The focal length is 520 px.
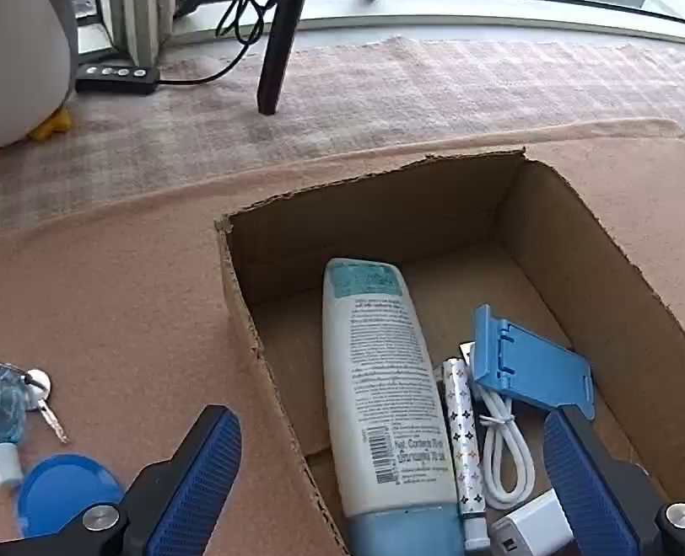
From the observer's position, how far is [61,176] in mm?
287

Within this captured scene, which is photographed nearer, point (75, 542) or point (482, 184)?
point (75, 542)

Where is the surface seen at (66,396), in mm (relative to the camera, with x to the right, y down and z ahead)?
(-126, 53, 208)

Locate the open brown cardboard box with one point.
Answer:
[268, 355]

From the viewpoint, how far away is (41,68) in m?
0.27

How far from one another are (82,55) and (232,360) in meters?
0.29

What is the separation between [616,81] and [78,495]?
0.57m

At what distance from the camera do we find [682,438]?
19.4 centimetres

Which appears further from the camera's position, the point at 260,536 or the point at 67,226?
the point at 67,226

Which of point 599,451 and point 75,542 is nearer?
point 75,542

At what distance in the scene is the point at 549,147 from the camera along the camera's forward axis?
360 mm

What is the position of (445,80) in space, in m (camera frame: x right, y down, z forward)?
(0.083, -0.164, 0.401)

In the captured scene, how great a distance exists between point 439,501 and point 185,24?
0.39m

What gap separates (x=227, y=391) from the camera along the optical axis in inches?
8.72

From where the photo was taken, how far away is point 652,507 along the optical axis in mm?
69

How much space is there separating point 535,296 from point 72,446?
0.788 ft

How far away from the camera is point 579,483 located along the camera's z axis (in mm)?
87

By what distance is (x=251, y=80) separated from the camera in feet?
1.20
